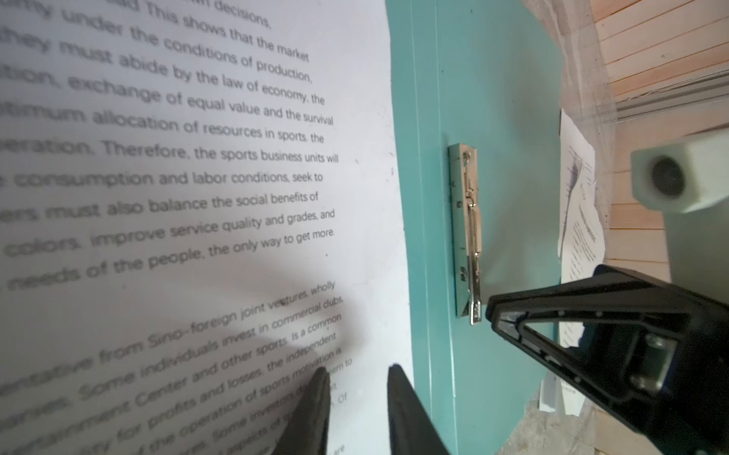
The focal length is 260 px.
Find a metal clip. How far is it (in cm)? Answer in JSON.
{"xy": [464, 155], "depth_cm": 14.2}
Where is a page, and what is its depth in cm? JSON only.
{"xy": [203, 256], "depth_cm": 7.0}
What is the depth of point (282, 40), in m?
0.08
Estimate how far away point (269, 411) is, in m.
0.08
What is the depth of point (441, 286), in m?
0.14
